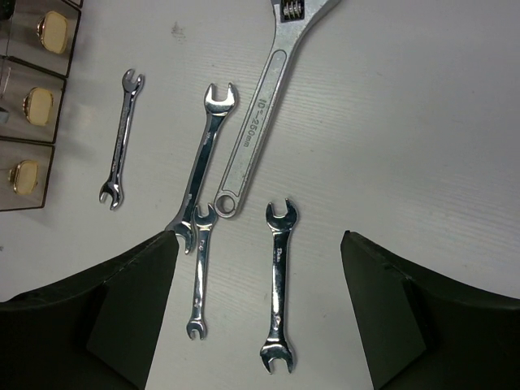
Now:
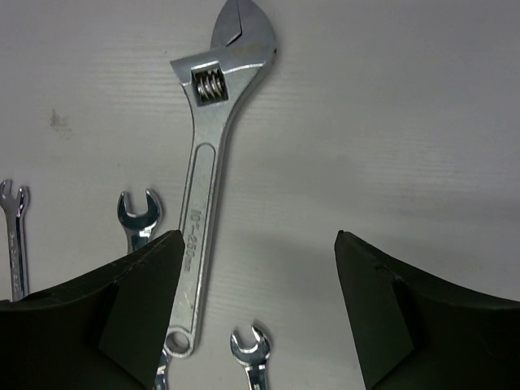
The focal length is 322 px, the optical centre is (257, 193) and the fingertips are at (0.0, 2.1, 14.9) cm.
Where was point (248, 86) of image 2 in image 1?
[320, 10]
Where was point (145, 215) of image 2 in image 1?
[223, 102]
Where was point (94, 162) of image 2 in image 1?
[196, 61]
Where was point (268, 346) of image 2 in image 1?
[295, 216]
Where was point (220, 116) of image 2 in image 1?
[296, 31]
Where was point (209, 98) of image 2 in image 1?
[290, 17]
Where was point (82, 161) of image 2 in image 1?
[187, 59]
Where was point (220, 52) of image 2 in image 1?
out of view
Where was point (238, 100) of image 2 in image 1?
[311, 20]
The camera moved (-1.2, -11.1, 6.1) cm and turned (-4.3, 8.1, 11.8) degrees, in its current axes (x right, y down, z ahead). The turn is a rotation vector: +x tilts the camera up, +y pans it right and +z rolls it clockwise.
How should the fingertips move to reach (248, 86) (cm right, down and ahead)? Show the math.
Match in image 1: (320, 10)
Lens distortion: small
Corrected for the turn = (320, 10) rotated by (4.3, -8.1, -11.8) degrees = (233, -26)
Shift in y = -26 - 86 = -112 px
Pixels from centre = -26 - 193 = -219 px
Depth = (focal length * move down - pixels from centre * move ahead) / shift = (322 * (-11.1) - (-219) * 6.1) / (-112) = (-3574.2 - (-1335.9)) / (-112) = -2238.3 / (-112) = 20.0 cm
Right of the camera = (x - centre x) * depth / focal length = (248 - 257) * 20.0 / 322 = -0.6 cm
Down from the camera = (y - centre y) * depth / focal length = (86 - 193) * 20.0 / 322 = -6.6 cm
Offset = (right, down, depth) - fingertips = (-0.6, -6.6, 20.0) - (0.0, 2.1, 14.9) = (-0.6, -8.7, 5.1) cm
Would closing now pinch that exact spot? no
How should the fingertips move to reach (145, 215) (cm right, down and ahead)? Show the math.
Match in image 1: (223, 102)
Lens distortion: small
Corrected for the turn = (223, 102) rotated by (4.3, -8.1, -11.8) degrees = (153, 87)
Shift in y = 87 - 215 = -128 px
Pixels from centre = 87 - 193 = -106 px
Depth = (focal length * move down - pixels from centre * move ahead) / shift = (322 * (-11.1) - (-106) * 6.1) / (-128) = (-3574.2 - (-646.6)) / (-128) = -2927.6 / (-128) = 22.9 cm
Right of the camera = (x - centre x) * depth / focal length = (145 - 257) * 22.9 / 322 = -8.0 cm
Down from the camera = (y - centre y) * depth / focal length = (215 - 193) * 22.9 / 322 = 1.6 cm
Offset = (right, down, depth) - fingertips = (-8.0, 1.6, 22.9) - (0.0, 2.1, 14.9) = (-8.0, -0.5, 8.0) cm
Would closing now pinch that exact spot? no
